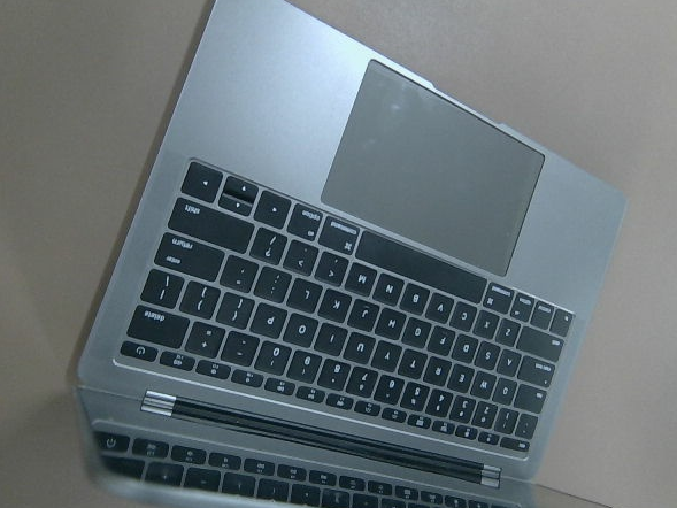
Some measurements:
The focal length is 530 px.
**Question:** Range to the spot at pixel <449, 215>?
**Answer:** ~324mm.

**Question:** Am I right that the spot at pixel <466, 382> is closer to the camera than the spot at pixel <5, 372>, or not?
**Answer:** No.

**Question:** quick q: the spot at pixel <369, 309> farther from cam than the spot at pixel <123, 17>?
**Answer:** Yes.

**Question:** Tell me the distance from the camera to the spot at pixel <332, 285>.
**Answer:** ~298mm.

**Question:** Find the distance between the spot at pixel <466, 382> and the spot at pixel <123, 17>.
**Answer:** ~280mm.

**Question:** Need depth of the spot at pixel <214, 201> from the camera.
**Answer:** ~270mm.

